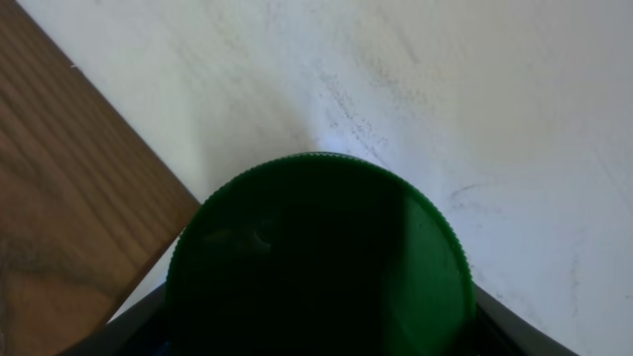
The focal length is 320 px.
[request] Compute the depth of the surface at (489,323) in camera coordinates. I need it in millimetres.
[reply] approx. 64 mm
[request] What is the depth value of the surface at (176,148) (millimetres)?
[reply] approx. 221 mm
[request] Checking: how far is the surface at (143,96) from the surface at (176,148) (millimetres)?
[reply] approx. 39 mm
